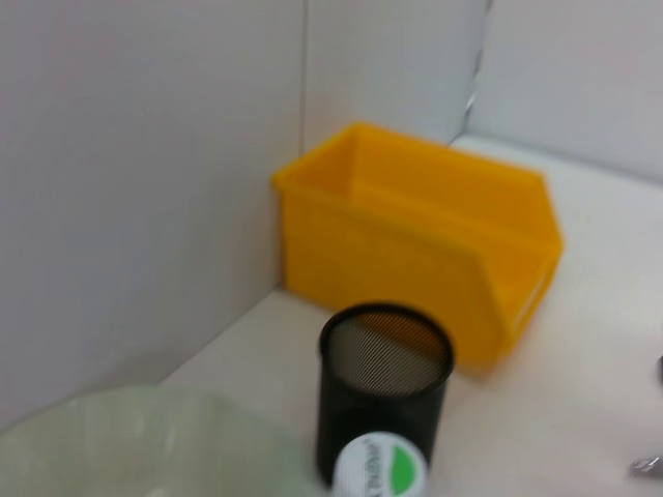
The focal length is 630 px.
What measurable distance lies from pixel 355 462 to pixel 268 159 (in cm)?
32.5

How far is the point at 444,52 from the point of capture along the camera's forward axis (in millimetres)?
746

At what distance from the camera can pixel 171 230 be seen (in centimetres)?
43.7

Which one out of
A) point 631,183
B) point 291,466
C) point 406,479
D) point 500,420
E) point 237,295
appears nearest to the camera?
point 406,479

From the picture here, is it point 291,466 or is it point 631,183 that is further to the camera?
point 631,183

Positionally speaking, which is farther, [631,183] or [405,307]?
[631,183]

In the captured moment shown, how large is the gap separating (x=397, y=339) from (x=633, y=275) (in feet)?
1.08

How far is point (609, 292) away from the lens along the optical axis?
0.60 metres

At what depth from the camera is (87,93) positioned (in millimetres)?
339

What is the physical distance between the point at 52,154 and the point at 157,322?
0.542ft

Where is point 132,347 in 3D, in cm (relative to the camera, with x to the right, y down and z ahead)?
(-13.6, 6.8, 44.8)

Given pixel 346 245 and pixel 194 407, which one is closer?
pixel 194 407

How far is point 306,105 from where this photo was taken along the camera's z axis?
20.81 inches

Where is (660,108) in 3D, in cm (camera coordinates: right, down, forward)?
(39.6, -16.9, 75.1)

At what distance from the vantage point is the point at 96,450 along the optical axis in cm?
39.6

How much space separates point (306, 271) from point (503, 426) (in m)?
0.21

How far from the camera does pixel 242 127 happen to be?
465mm

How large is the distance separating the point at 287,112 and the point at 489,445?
0.30 m

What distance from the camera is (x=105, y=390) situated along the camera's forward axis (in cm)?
44.0

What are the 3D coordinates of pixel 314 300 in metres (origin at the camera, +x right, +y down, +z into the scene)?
(-0.009, 0.046, 0.579)

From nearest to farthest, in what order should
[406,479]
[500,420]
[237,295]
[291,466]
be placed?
1. [406,479]
2. [291,466]
3. [500,420]
4. [237,295]

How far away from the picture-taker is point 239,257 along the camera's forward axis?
1.713 ft

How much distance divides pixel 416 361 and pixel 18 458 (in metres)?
0.25
